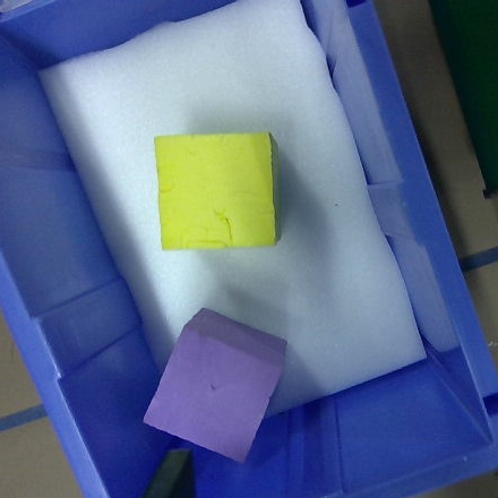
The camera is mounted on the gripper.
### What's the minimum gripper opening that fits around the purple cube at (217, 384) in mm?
59

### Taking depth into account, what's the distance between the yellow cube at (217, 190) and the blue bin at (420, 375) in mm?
173

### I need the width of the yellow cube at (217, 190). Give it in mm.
62

